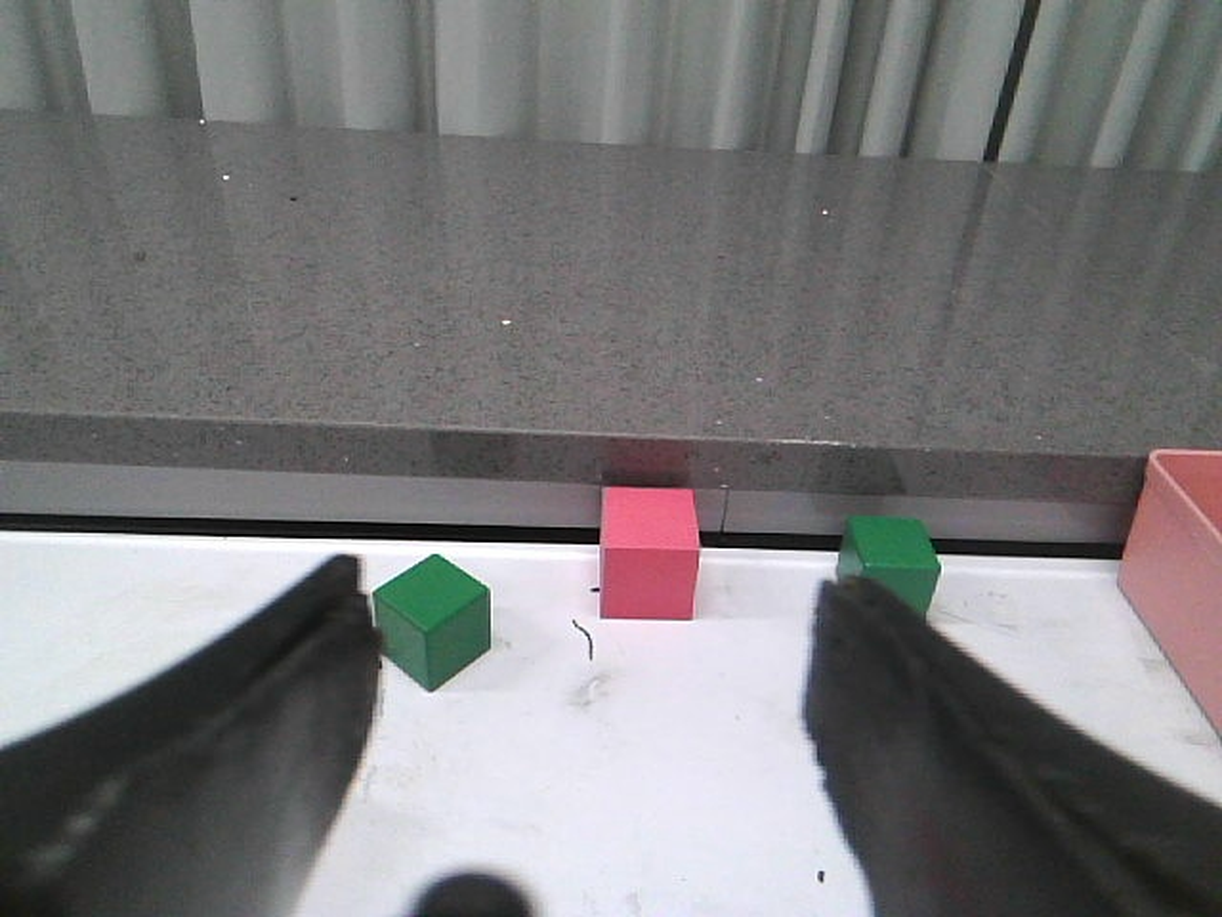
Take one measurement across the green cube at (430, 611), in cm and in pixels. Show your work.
Actual size ~ 6.6 cm
Endpoints: (401, 573), (468, 663)
Size in pixels = sqrt((468 - 401)**2 + (663 - 573)**2) = 112 px
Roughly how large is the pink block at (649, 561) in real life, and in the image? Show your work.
Actual size ~ 8.1 cm
Endpoints: (649, 490), (649, 618)
Size in pixels = 618 - 490 = 128 px
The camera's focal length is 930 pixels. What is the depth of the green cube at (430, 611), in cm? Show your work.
Depth = focal length * actual size / size in pixels = 930 * 6.6 / 112 = 54.8 cm
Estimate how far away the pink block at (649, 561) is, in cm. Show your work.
Depth = focal length * actual size / size in pixels = 930 * 8.1 / 128 = 58.9 cm
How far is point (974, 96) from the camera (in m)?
1.122
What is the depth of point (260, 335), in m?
0.689
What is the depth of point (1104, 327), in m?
0.774
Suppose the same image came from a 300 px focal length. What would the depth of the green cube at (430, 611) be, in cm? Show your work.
Depth = focal length * actual size / size in pixels = 300 * 6.6 / 112 = 17.7 cm
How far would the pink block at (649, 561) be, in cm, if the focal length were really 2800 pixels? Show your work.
Depth = focal length * actual size / size in pixels = 2800 * 8.1 / 128 = 177.2 cm
